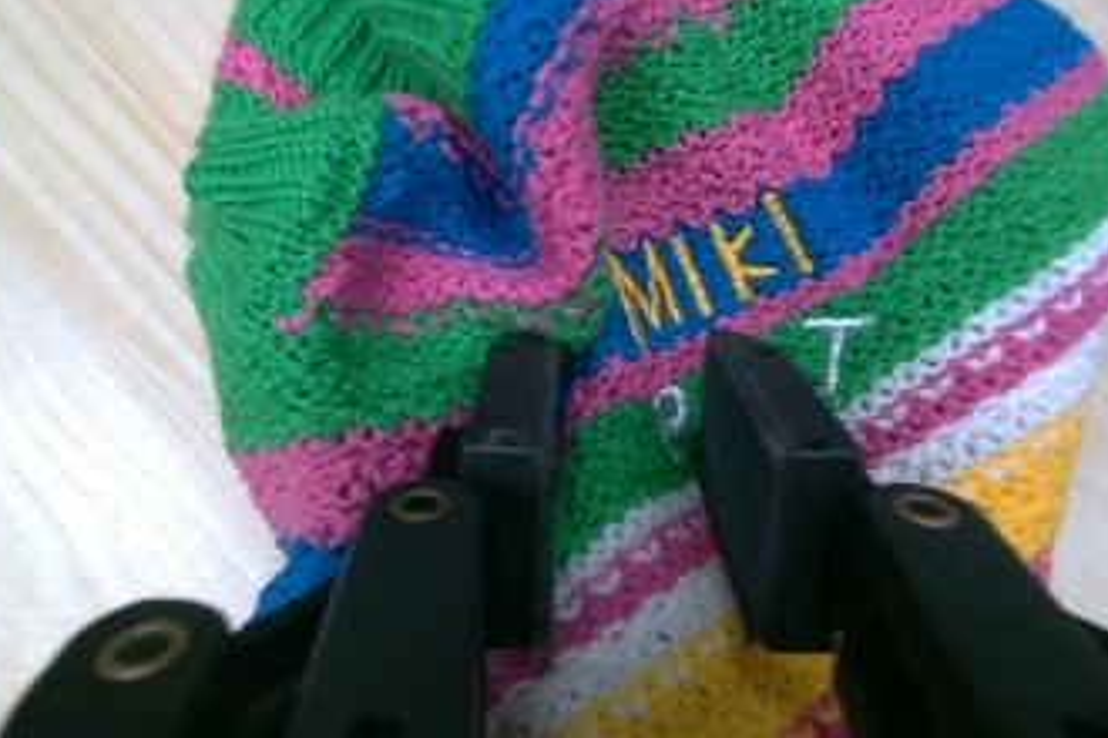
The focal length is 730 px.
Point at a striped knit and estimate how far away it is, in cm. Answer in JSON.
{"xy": [787, 135], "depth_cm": 9.9}
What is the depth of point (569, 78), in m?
0.090
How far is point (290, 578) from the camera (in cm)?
8.8
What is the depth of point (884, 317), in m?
0.092
